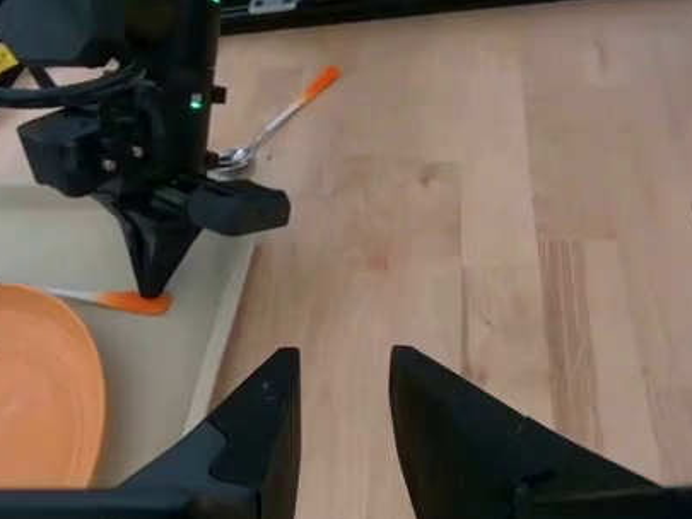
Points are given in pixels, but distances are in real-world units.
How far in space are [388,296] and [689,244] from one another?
0.18m

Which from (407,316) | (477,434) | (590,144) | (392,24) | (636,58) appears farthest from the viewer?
(392,24)

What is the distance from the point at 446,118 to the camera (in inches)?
17.91

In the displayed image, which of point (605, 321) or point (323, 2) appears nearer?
point (605, 321)

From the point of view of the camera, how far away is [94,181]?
297 millimetres

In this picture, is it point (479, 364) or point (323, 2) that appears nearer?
point (479, 364)

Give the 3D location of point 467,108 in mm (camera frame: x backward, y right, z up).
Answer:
(-458, 96, 121)

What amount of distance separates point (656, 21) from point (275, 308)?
399 millimetres

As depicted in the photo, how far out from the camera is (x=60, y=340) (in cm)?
34.7

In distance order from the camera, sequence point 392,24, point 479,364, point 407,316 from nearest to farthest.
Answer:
point 479,364, point 407,316, point 392,24

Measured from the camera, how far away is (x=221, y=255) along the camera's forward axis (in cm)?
39.8

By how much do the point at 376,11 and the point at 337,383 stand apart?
38.8cm

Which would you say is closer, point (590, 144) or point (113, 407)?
point (113, 407)

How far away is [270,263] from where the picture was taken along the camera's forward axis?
0.39 meters

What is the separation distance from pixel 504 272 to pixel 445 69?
21.8cm

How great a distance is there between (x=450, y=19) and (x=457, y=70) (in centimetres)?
7.9

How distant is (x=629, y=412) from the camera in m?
0.30

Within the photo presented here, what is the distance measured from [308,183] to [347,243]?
70 mm

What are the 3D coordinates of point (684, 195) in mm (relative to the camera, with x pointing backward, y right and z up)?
(-377, 216, 41)

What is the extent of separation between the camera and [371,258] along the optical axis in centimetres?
38.1

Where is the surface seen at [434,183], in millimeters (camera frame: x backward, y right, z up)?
(-414, 63, 55)

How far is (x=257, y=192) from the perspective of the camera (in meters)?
0.32

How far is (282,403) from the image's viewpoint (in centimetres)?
7.8
